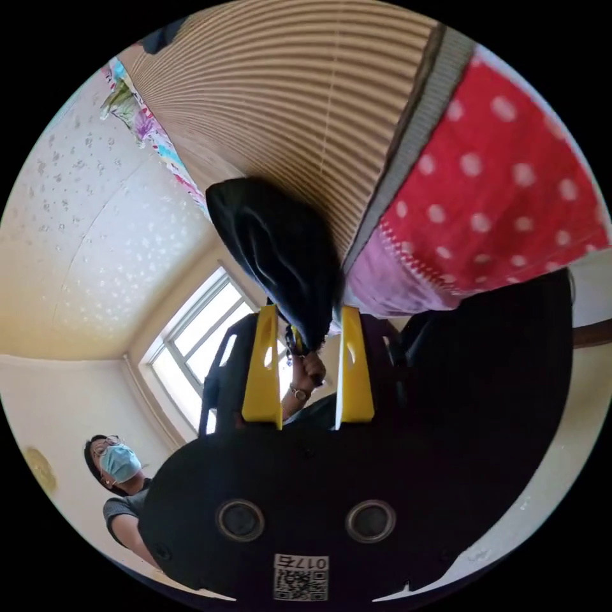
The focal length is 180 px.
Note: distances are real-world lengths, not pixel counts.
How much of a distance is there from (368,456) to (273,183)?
6.93 inches

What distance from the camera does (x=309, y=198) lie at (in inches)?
4.18

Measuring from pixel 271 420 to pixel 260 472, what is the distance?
0.022 m

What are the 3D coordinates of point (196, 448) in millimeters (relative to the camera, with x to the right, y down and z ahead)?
(-37, 45, 42)

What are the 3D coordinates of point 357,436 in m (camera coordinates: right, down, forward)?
(0.016, 0.039, 0.047)

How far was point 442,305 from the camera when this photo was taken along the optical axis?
9.6 cm

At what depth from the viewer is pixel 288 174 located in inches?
3.91

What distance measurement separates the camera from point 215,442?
0.146ft

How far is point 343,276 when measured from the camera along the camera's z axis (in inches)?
6.30

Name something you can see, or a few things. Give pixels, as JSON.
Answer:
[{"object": "pants", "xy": [280, 248]}, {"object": "window", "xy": [210, 331]}]

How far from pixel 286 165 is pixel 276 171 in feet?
0.055

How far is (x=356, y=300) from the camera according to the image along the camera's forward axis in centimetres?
16.8

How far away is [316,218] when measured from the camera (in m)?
0.115

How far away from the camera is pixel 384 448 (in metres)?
0.043

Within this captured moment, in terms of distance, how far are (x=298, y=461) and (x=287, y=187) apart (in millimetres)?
154
